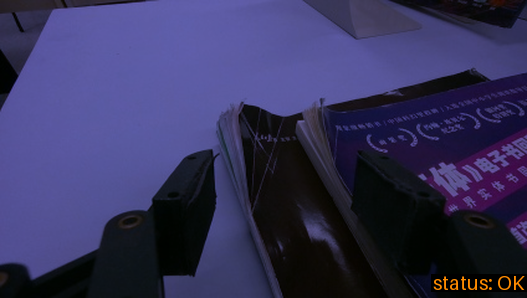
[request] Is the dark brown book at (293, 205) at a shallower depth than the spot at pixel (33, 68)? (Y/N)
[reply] Y
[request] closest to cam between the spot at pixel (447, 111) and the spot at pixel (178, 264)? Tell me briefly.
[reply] Closer: the spot at pixel (178, 264)
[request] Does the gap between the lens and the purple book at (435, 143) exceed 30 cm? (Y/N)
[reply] N
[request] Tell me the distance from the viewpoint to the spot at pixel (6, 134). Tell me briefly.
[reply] 16.9 cm, roughly.
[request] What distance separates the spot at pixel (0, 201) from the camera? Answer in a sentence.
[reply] I'd estimate 13.5 cm.
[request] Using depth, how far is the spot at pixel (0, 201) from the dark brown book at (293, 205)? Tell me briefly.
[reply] Estimated: 14.6 cm.
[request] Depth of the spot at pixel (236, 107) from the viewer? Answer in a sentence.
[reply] The camera is 13.9 cm from the spot at pixel (236, 107).
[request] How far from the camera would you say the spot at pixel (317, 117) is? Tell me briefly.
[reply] 13.8 cm, roughly.
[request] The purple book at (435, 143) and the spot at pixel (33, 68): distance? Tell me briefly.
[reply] Around 29.9 cm, point to point.
